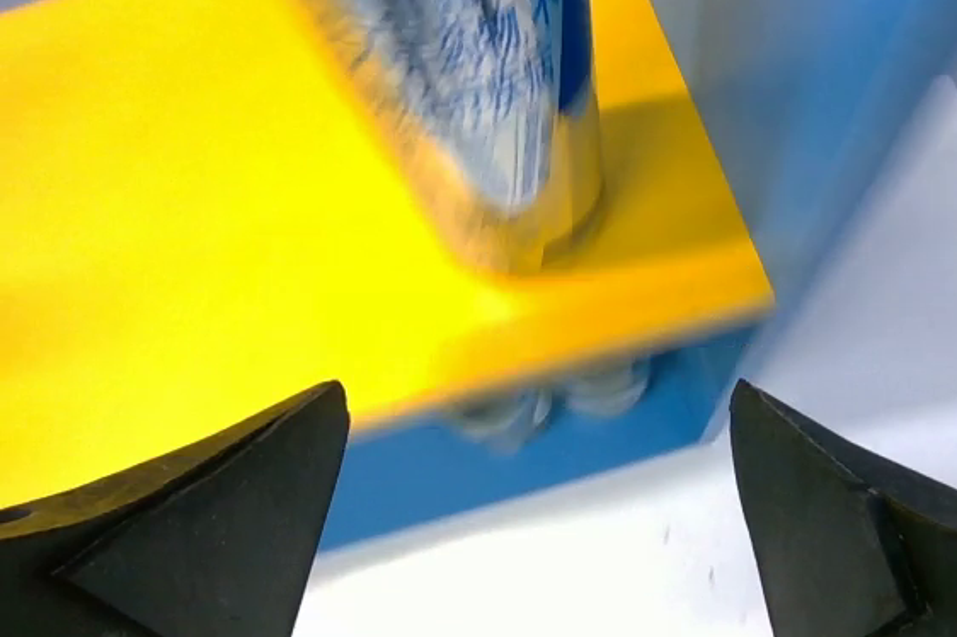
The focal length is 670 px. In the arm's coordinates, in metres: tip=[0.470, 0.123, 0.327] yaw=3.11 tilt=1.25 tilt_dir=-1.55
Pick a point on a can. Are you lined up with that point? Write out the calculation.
Can: pixel (452, 14)
Where the gripper would land if lowered straight down: (621, 516)
Gap right in the picture ≈ -0.005 m
Gap up in the picture ≈ 0.052 m
Picture right, in the arm's axes = (cos(yaw), sin(yaw)) = (cos(3.11), sin(3.11)) = (-1.000, 0.032)
Picture up, in the arm's axes = (-sin(yaw), cos(yaw)) = (-0.032, -1.000)
Move = gap right · picture right + gap up · picture up = -0.005 · (-1.000, 0.032) + 0.052 · (-0.032, -1.000) = (0.003, -0.052) m
Goal = tip + move = (0.470, 0.123) + (0.003, -0.052) = (0.473, 0.071) m
Length of the move = √(0.003² + (-0.052)²) = 0.052 m
Lined up (within 0.02 m)? 0.052 ≥ 0.02, so no
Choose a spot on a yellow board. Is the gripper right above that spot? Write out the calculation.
Yellow board: pixel (217, 251)
Where the gripper would land if lowered straight down: (621, 516)
Gap right in the picture ≈ -0.112 m
Gap up in the picture ≈ 0.060 m
Picture right, in the arm's axes = (cos(yaw), sin(yaw)) = (cos(3.11), sin(3.11)) = (-1.000, 0.032)
Picture up, in the arm's axes = (-sin(yaw), cos(yaw)) = (-0.032, -1.000)
Move = gap right · picture right + gap up · picture up = -0.112 · (-1.000, 0.032) + 0.060 · (-0.032, -1.000) = (0.110, -0.064) m
Goal = tip + move = (0.470, 0.123) + (0.110, -0.064) = (0.580, 0.059) m
Length of the move = √(0.110² + (-0.064)²) = 0.127 m
Lined up (within 0.02 m)? 0.127 ≥ 0.02, so no
